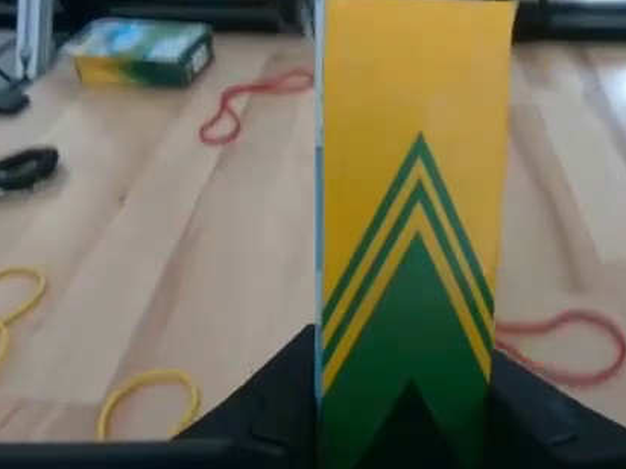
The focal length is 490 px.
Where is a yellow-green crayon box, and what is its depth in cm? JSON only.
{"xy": [152, 53], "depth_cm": 40.2}
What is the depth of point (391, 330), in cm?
7.5
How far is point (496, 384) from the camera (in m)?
0.077
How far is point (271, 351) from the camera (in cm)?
22.3
